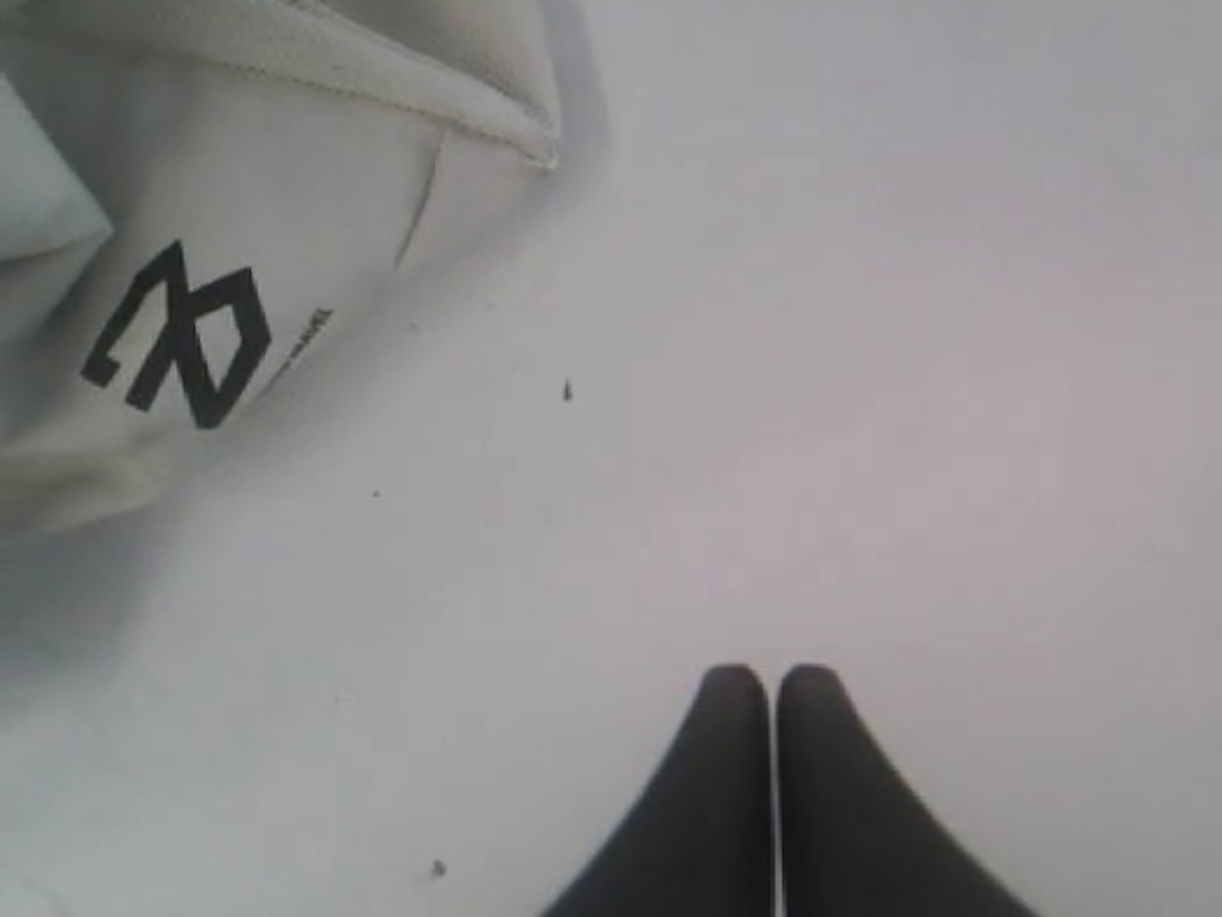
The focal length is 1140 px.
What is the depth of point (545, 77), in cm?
26.0
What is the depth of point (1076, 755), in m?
0.29
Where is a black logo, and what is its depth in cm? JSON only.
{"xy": [175, 329], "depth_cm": 24.5}
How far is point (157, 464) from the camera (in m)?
0.26
